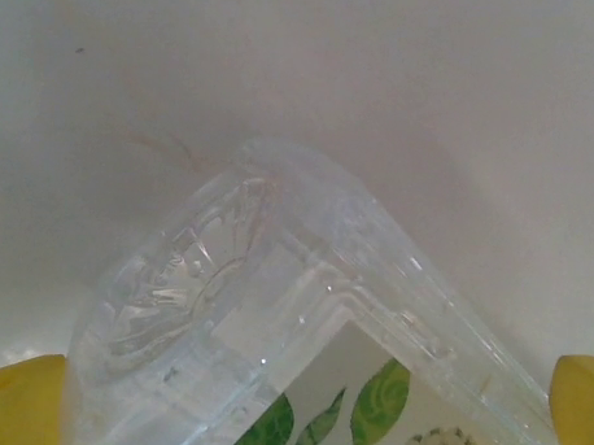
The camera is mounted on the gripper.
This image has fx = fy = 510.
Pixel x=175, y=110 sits 11 centimeters from the camera.
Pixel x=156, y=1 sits 10 centimeters from the camera.
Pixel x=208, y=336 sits 12 centimeters from the camera.
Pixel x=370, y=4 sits 11 centimeters from the camera.
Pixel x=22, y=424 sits 8 centimeters from the camera.
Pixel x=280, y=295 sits 13 centimeters from the camera.
